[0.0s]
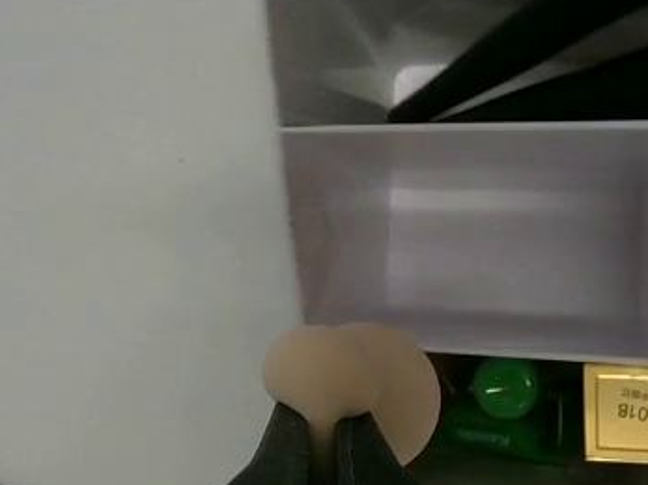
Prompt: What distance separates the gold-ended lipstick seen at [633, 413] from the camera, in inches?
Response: 6.5 inches

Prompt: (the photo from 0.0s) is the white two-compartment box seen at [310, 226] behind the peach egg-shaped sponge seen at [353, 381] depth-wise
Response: Yes

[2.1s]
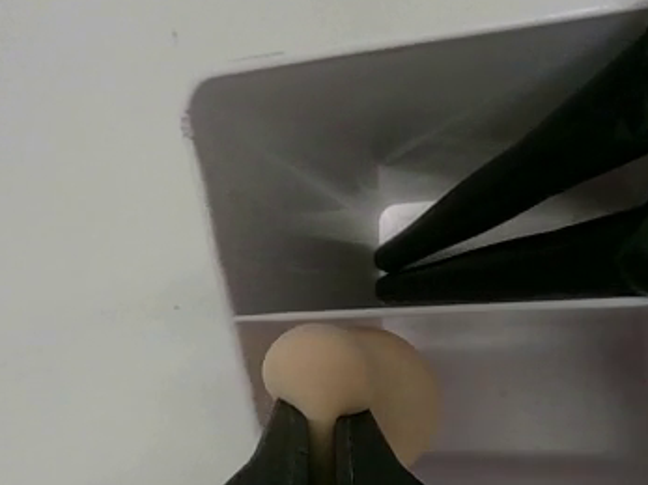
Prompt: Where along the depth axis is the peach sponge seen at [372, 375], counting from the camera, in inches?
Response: 5.5 inches

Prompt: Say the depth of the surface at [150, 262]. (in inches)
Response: 12.0 inches

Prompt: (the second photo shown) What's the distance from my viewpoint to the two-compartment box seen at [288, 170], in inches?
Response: 7.4 inches

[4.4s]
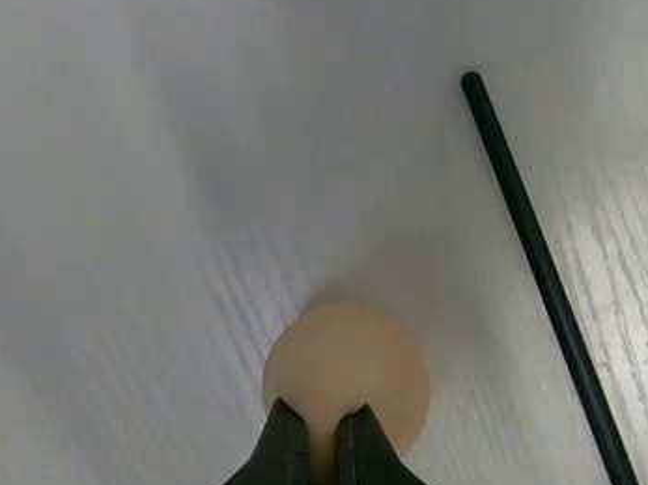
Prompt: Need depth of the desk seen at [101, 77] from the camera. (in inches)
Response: 6.9 inches

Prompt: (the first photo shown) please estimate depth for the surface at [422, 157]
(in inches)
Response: 8.7 inches

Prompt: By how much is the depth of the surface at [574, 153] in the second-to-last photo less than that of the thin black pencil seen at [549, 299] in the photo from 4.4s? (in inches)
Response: 0.9 inches

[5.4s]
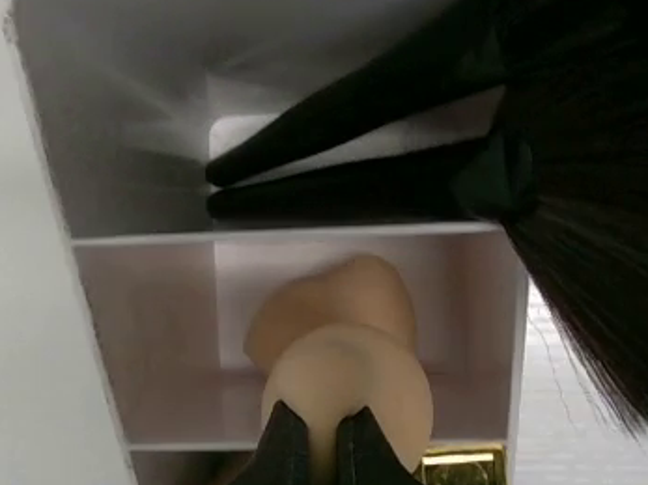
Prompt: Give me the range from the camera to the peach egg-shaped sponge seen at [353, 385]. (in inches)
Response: 5.3 inches

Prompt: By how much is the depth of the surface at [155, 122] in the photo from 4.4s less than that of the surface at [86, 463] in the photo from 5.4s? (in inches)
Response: 3.8 inches

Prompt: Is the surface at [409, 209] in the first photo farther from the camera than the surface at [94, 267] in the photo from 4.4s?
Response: Yes

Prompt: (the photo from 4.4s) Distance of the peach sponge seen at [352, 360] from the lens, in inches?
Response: 5.4 inches

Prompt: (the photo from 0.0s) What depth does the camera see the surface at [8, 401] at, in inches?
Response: 12.7 inches

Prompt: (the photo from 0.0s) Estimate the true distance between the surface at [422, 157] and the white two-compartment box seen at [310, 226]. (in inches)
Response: 1.9 inches

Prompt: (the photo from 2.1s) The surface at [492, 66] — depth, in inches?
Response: 5.5 inches

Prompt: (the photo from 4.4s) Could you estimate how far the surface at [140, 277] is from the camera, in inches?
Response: 7.3 inches

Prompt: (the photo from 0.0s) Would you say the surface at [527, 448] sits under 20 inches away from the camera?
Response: Yes

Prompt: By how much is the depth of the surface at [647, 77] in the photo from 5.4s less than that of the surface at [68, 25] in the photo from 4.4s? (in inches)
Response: 2.8 inches

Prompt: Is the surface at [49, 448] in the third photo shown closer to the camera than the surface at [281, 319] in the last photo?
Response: Yes

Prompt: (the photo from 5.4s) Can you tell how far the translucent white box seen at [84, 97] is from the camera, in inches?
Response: 6.4 inches

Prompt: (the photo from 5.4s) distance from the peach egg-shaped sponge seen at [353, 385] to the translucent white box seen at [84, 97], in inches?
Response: 3.4 inches

